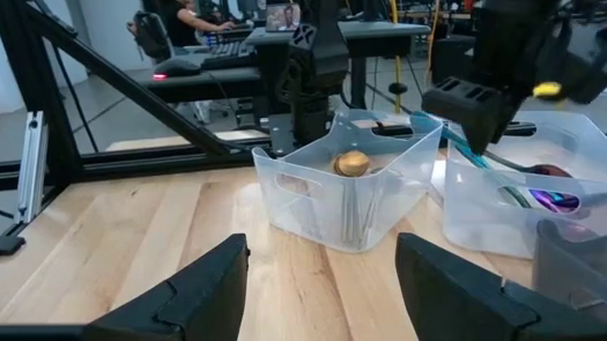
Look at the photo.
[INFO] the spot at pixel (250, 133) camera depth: 67.8 cm
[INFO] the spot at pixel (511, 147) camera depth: 47.1 cm
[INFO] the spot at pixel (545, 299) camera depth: 6.8 cm
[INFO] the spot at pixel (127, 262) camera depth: 34.7 cm
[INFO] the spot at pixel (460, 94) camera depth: 31.0 cm
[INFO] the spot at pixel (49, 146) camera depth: 50.0 cm
